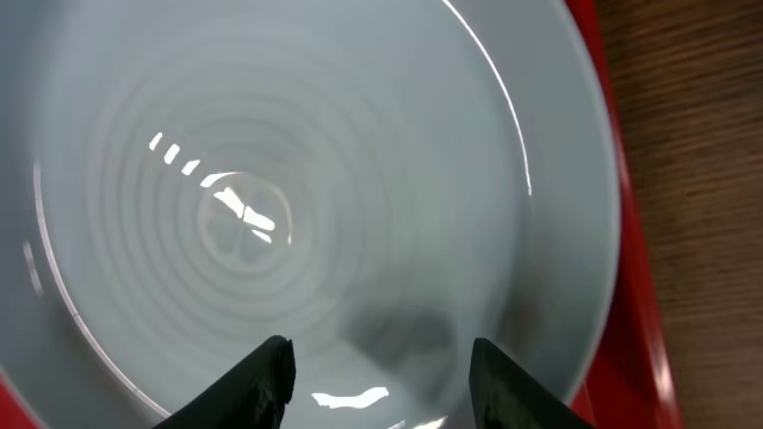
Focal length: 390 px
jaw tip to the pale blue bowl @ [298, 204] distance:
4.7 centimetres
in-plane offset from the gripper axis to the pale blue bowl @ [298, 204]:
left 2.3 centimetres, up 2.7 centimetres
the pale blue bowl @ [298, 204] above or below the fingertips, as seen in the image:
above
